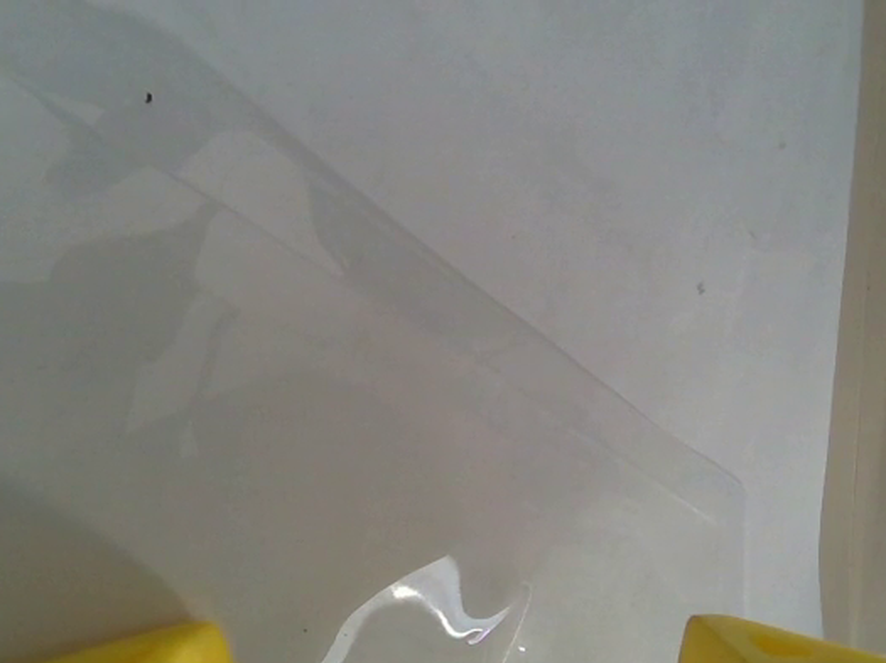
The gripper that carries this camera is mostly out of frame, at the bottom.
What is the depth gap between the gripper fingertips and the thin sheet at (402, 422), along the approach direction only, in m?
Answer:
roughly 0.022 meters
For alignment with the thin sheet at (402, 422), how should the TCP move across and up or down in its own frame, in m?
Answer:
left: 0.007 meters, up: 0.025 meters
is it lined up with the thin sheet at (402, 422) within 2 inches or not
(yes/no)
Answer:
yes
